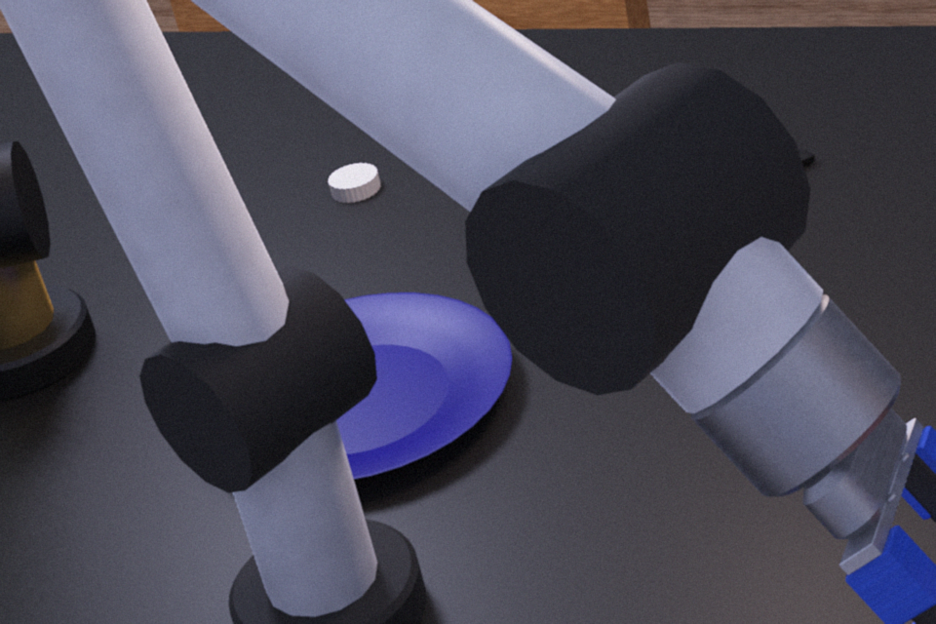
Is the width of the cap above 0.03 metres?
yes
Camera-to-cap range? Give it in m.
About 1.65 metres.
